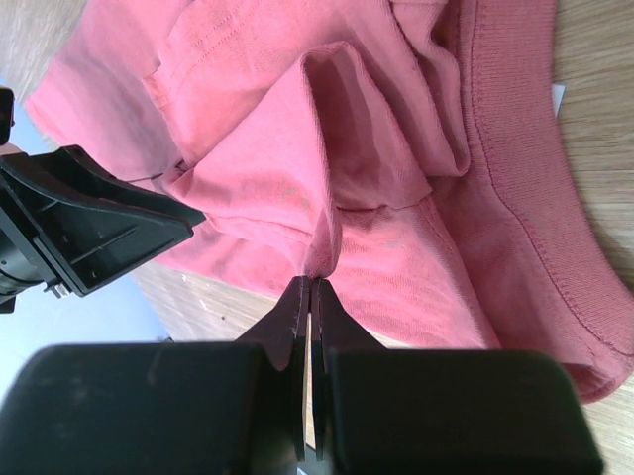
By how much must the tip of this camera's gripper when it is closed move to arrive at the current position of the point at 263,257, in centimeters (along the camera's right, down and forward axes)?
(-3.8, -0.3, 14.0)

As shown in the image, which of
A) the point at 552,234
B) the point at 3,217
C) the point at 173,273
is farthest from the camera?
the point at 173,273

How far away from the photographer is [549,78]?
109 mm

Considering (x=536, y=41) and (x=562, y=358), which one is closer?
(x=536, y=41)

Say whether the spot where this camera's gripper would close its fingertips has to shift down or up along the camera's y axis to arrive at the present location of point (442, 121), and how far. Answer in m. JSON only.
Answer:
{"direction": "up", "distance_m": 0.056}

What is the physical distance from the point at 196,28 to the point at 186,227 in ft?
0.42

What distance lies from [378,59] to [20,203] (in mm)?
237

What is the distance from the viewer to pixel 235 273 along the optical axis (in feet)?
1.10

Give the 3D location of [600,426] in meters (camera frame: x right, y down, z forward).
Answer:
(0.123, 0.082, 0.167)

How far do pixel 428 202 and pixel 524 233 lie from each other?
0.04 m

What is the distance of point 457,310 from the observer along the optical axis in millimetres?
159

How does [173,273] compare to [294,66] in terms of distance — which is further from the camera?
[173,273]

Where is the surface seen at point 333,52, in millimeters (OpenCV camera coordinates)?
(5, -62, 131)

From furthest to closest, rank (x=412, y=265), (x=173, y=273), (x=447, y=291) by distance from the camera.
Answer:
(x=173, y=273)
(x=412, y=265)
(x=447, y=291)

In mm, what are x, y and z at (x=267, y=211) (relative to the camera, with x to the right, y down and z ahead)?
(-27, -14, 208)

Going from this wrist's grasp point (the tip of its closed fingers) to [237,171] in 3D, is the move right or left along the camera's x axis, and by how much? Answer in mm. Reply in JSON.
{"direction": "left", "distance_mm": 43}

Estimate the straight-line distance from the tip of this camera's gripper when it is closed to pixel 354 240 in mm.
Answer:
45

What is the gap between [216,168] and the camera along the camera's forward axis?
232 millimetres

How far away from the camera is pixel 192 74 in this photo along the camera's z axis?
0.19 m

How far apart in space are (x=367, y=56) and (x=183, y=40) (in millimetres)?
103

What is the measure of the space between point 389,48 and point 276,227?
0.403 ft

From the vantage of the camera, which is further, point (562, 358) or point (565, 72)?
point (562, 358)

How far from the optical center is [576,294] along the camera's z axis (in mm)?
133

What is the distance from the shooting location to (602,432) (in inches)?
6.64

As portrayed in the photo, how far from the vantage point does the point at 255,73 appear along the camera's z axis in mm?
172

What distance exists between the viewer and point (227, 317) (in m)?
0.46

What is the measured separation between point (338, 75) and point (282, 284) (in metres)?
0.17
